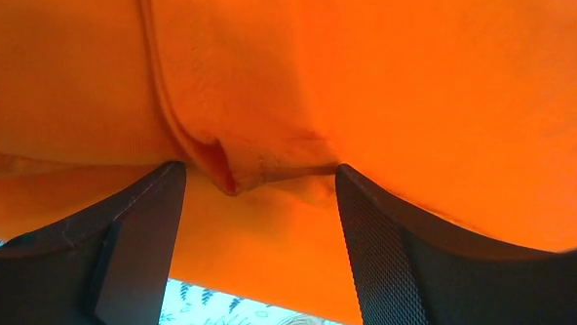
Distance from the fingertips to the cloth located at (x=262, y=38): 0.051 m.
